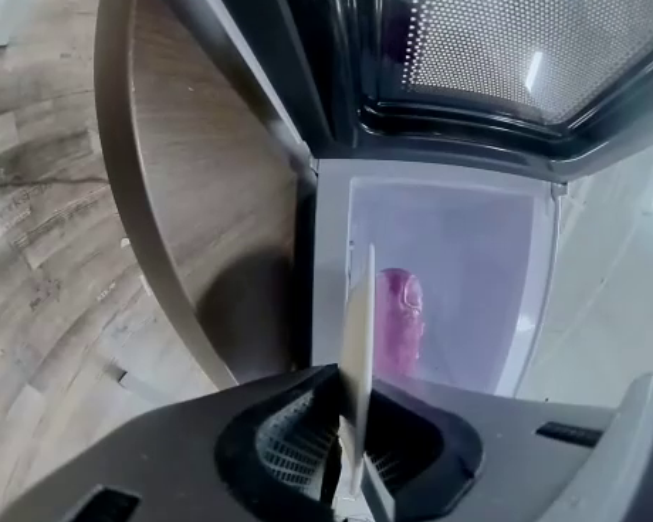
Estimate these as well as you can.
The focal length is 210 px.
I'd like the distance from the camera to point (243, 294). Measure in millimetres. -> approximately 122 millimetres
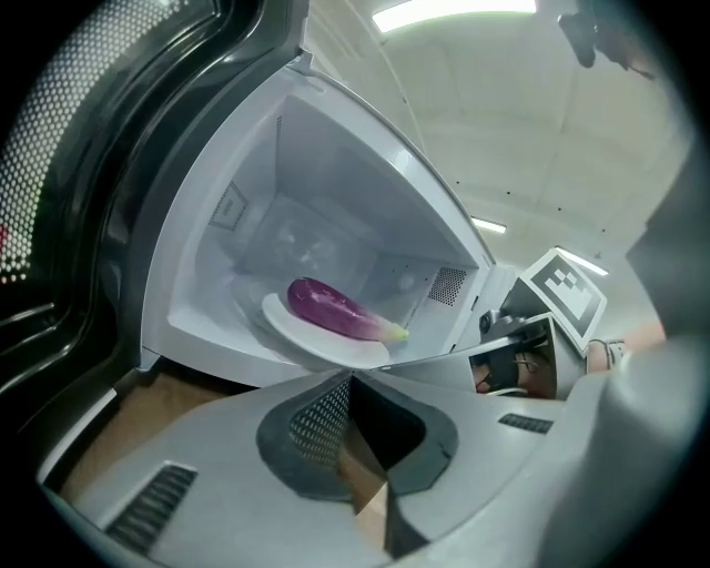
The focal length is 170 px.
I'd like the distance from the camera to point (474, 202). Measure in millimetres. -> approximately 3041 millimetres
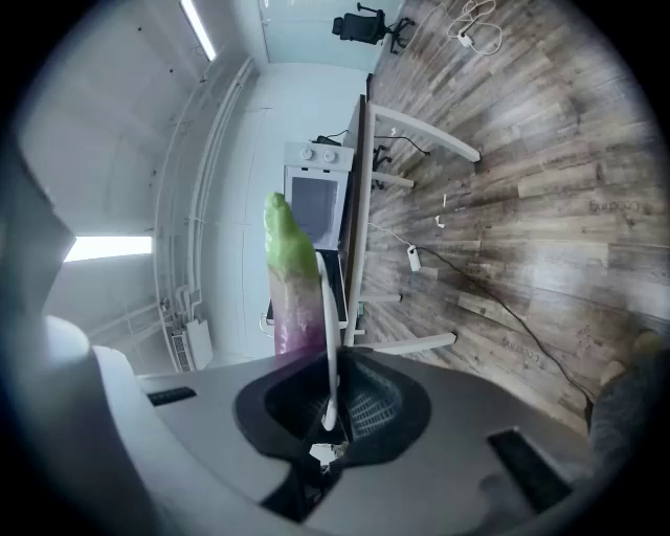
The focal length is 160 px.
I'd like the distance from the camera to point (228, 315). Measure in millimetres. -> approximately 2584 millimetres
